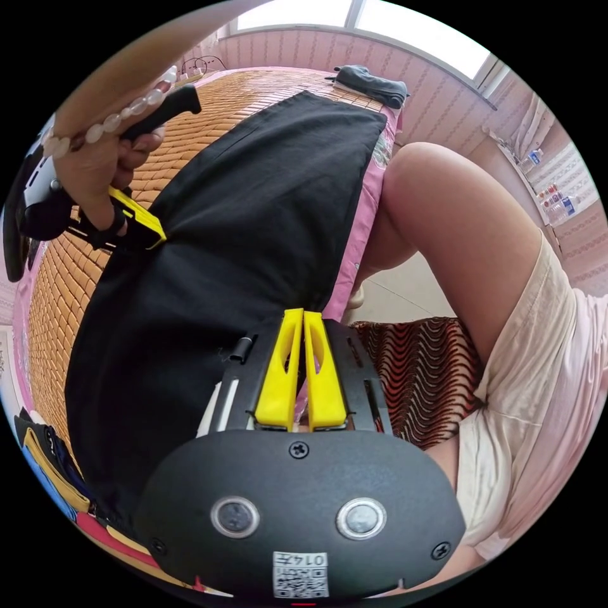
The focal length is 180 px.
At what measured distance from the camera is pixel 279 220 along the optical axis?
0.594 ft

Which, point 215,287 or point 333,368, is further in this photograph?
point 215,287

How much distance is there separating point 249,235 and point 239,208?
0.043 metres

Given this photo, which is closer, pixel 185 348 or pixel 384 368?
pixel 185 348

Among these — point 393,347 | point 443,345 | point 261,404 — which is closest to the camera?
point 261,404

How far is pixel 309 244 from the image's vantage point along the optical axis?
0.604 ft

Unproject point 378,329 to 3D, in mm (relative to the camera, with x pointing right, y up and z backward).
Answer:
(190, -51, -445)

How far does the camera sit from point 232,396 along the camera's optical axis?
65 millimetres

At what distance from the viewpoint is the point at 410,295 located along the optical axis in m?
0.895

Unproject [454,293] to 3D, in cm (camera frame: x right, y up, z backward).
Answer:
(23.3, 2.6, -22.2)

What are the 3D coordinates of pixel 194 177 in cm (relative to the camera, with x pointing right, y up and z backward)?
(-15.8, 18.8, -18.3)

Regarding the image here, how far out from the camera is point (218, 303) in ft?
0.530

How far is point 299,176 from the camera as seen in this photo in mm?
195

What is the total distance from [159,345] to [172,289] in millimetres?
62

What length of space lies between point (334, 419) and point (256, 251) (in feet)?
0.541

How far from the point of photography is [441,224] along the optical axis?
0.655ft

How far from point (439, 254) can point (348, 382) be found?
269 mm

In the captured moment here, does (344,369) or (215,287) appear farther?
(215,287)

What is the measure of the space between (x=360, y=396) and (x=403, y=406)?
1.063 ft

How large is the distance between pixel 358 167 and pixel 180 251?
0.277m

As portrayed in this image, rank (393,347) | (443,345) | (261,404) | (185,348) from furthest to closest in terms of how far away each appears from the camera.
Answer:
(393,347) > (443,345) > (185,348) > (261,404)

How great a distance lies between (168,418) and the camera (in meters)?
0.140

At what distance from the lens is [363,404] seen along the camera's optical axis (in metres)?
0.064
